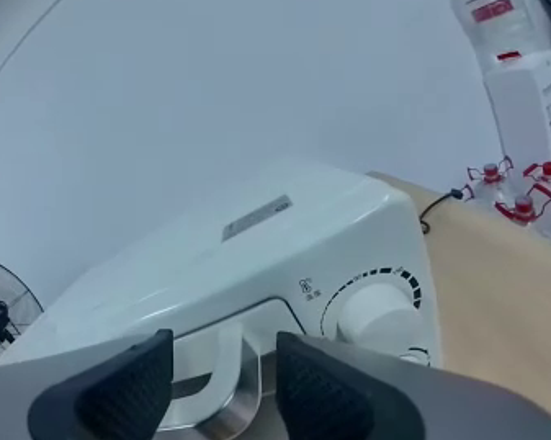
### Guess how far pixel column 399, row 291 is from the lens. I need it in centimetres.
11.6 cm.

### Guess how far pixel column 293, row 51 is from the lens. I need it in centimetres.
84.5 cm.

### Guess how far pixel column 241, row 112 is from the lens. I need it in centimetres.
89.8 cm.

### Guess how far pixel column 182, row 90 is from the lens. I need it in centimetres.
84.3 cm.

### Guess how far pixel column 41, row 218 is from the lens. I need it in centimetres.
92.0 cm.

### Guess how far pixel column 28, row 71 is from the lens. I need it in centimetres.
68.5 cm.

